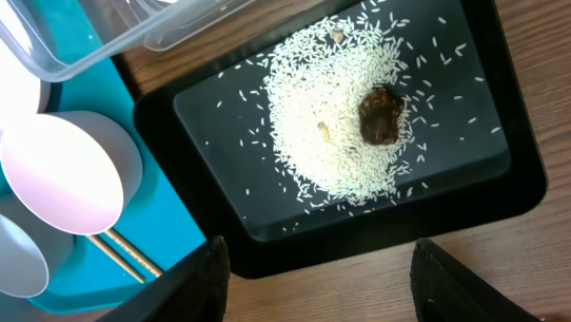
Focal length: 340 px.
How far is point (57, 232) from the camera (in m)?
0.361
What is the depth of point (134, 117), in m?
0.267
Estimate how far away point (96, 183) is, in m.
0.329
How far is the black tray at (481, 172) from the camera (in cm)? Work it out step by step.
Real span ~ 19.6 cm
Edges: (295, 17), (403, 241)
Span in pixels = sqrt((403 - 295)**2 + (241 - 17)**2) = 249 px
Distance = focal length * real span / span in pixels = 340 * 19.6 / 249 = 26.8 cm
